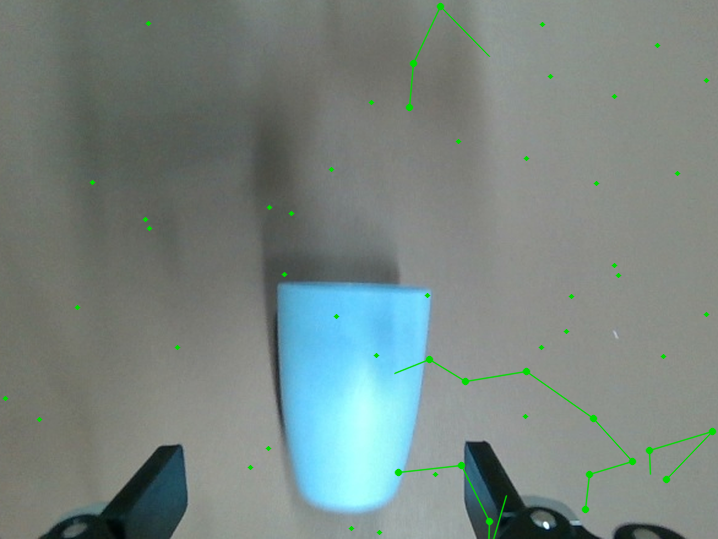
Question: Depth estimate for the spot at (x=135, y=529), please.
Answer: About 11.5 cm

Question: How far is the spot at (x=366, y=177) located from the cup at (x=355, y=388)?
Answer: About 13.0 cm

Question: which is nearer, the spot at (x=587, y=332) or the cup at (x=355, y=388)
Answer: The cup at (x=355, y=388)

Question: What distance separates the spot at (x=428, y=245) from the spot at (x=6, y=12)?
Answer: About 27.3 cm

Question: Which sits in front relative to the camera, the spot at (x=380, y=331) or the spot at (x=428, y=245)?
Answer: The spot at (x=380, y=331)

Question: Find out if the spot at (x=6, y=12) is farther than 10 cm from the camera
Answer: Yes

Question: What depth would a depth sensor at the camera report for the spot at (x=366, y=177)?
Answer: About 28.4 cm

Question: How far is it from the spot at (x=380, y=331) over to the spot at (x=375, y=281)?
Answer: About 6.8 cm

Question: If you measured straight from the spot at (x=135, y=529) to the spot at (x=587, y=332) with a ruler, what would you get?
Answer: About 26.5 cm

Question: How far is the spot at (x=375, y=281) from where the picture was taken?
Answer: About 28.0 cm

